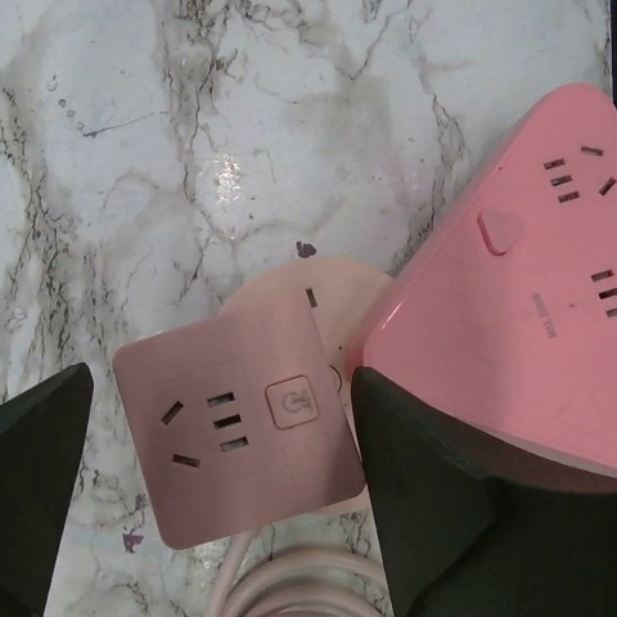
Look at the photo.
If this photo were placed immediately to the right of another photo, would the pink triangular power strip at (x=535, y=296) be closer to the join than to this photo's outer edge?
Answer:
no
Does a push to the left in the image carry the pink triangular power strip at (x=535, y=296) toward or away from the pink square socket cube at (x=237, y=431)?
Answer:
toward
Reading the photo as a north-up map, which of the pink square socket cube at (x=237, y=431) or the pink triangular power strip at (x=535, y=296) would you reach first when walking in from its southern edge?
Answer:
the pink square socket cube
